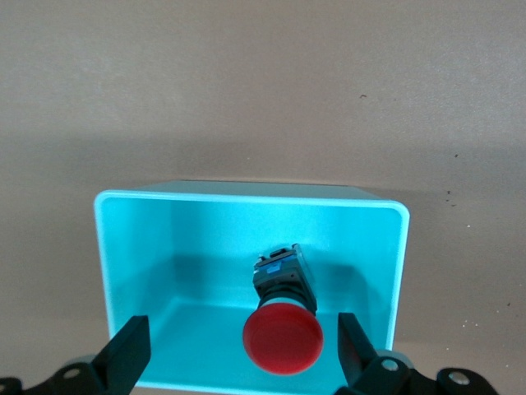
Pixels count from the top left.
To centre the blue bin at (182, 243), which direction would be productive to pan, left or right? Answer: left
Sliding the blue bin at (182, 243) straight sideways out of the frame, which way is the longer trip, right or left? Answer: right
